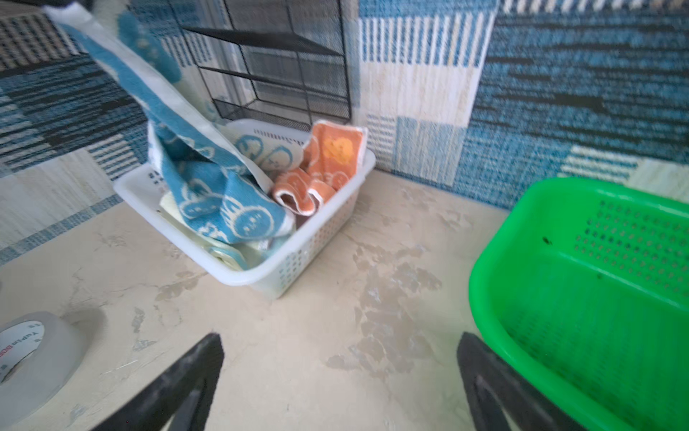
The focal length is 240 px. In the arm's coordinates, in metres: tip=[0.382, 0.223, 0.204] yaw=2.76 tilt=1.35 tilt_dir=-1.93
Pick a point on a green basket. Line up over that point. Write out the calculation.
Green basket: pixel (597, 299)
Spot straight below the gripper: below the image
Gap right in the image ≈ 0.284 m
Gap up in the image ≈ 0.112 m
Image right, in the arm's axes = (cos(yaw), sin(yaw)) = (cos(2.76), sin(2.76)) = (-0.928, 0.372)
Image up, in the arm's axes = (-sin(yaw), cos(yaw)) = (-0.372, -0.928)
Move = gap right × image right + gap up × image up = 0.284 × (-0.928, 0.372) + 0.112 × (-0.372, -0.928) = (-0.305, 0.002) m
New position = tip + move = (0.382, 0.223) + (-0.305, 0.002) = (0.077, 0.225) m
Length of the move = √((-0.305)² + 0.002²) = 0.305 m
Already lined up (within 0.02 m)? 0.305 ≥ 0.02, so no
